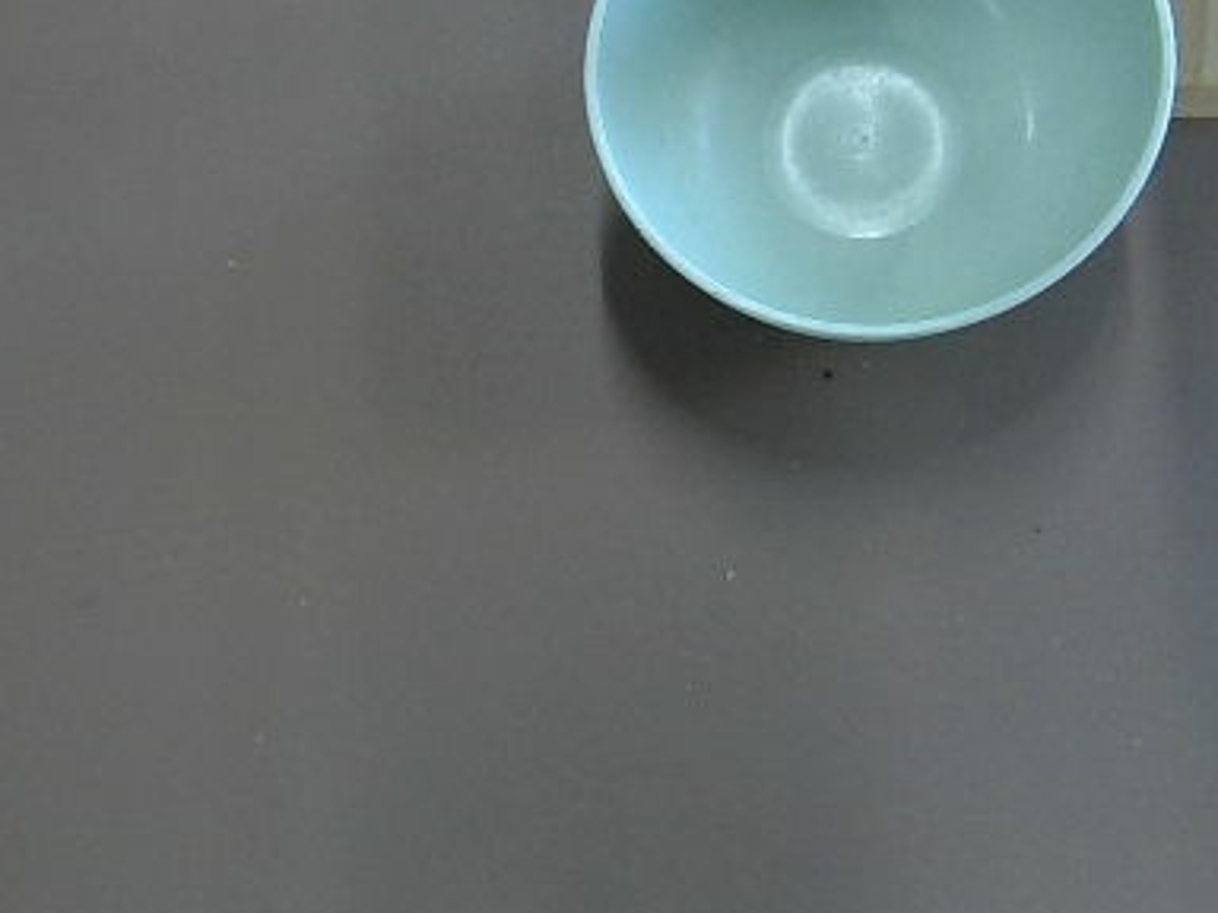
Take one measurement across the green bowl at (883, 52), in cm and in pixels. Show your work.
Real size ≈ 13.4 cm
Edge pixels: (588, 68), (1175, 68)
Size in pixels = 1175 - 588 = 587 px
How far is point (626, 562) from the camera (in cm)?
38.1
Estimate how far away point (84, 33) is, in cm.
43.9
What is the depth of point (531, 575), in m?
0.385
